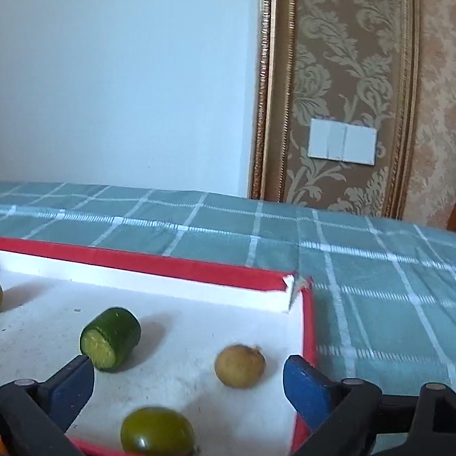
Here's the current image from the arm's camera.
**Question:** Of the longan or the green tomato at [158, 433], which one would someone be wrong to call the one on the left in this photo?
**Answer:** the longan

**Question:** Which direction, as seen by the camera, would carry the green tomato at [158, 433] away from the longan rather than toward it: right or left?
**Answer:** left

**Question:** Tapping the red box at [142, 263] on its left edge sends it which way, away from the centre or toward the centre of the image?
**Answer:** toward the centre

